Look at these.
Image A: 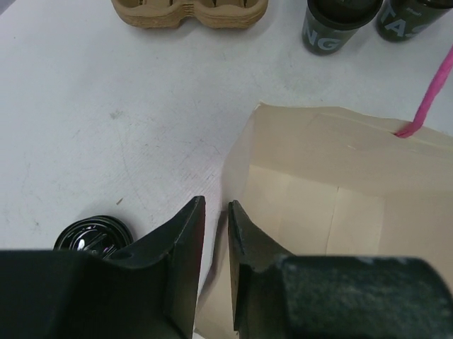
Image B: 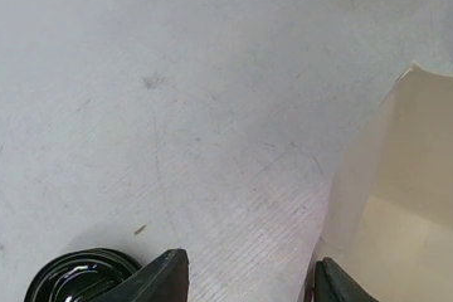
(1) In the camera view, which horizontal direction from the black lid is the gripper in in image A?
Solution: Left.
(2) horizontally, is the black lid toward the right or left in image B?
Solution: Left.
